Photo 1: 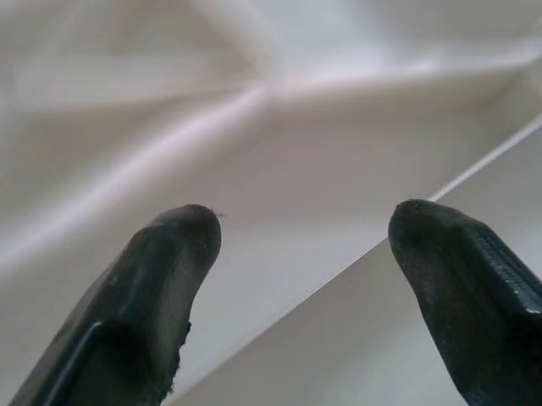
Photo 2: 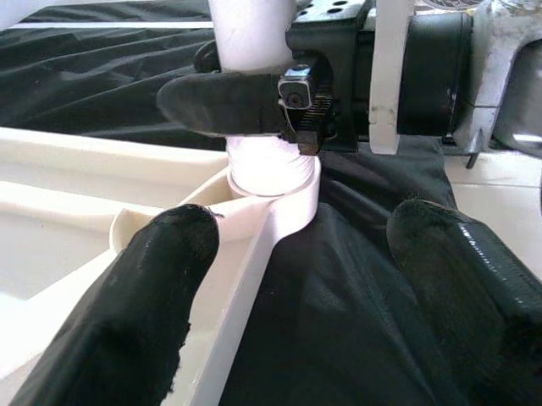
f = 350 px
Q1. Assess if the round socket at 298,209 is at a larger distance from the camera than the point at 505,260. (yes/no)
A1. yes

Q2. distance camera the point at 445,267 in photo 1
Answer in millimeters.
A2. about 72 mm

